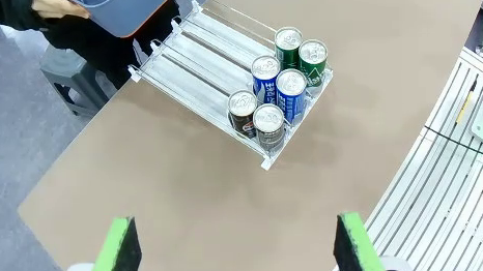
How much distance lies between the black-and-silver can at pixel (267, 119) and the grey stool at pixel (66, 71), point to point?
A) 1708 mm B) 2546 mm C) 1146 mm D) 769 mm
C)
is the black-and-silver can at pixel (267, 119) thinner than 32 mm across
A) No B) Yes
A)
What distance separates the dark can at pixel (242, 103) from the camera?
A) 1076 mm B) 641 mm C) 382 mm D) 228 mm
B)
